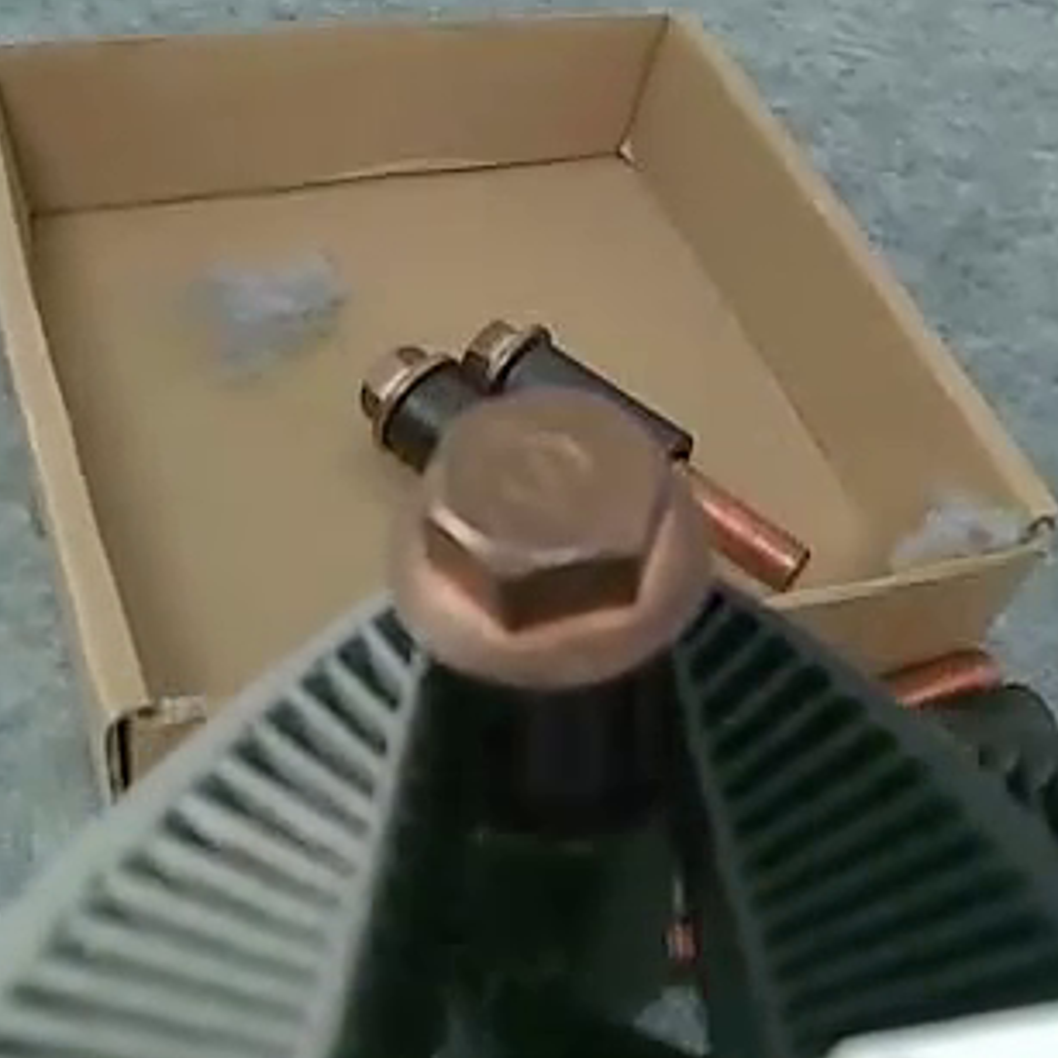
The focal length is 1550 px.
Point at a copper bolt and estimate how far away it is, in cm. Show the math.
Position in the image: (553, 556)
Edge pixels: (425, 489), (695, 609)
Size in the image = √((695 − 425)² + (609 − 489)²) = 295 px
Physical size ≈ 1.9 cm
Distance from the camera = focal length × physical size ÷ size in the image = 1550 × 1.9 ÷ 295 = 10.0 cm
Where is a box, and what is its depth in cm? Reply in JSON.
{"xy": [584, 177], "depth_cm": 35.6}
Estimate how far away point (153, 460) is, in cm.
27.0
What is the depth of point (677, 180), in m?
0.351
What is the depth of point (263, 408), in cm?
28.4
